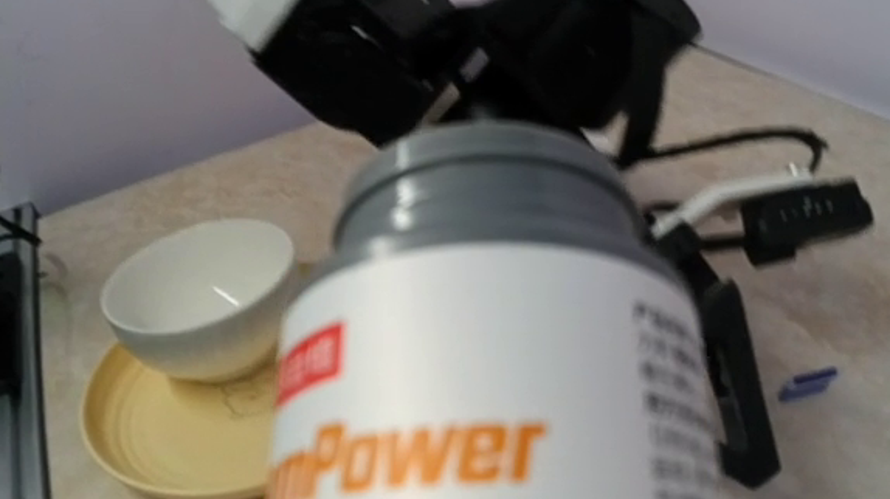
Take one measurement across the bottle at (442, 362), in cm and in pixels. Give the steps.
True size ≈ 4.7 cm
Endpoints: (279, 362), (703, 362)
Size in pixels = 703 - 279 = 424 px
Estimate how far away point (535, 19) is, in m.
0.30
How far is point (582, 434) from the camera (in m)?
0.07
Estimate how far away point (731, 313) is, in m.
0.29
